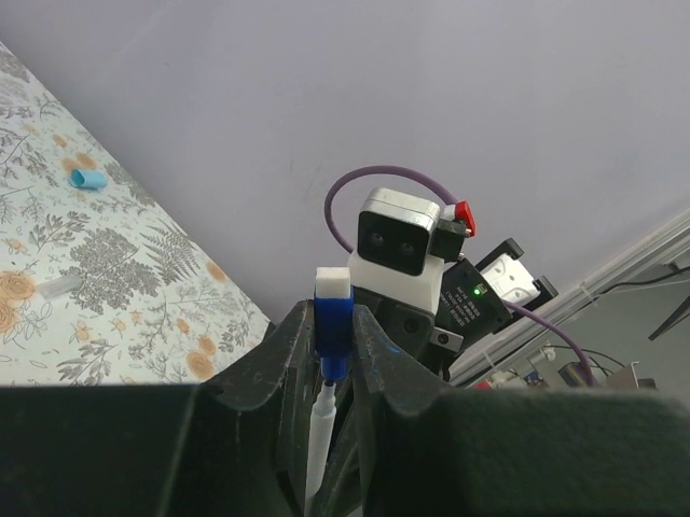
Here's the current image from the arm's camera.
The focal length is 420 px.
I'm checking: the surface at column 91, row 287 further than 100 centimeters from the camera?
no

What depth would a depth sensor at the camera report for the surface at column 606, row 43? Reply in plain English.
It's roughly 63.1 centimeters from the lens.

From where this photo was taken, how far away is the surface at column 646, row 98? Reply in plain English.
That's 65.3 centimeters.

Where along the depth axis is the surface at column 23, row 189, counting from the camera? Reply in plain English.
It's about 44.2 centimeters away.

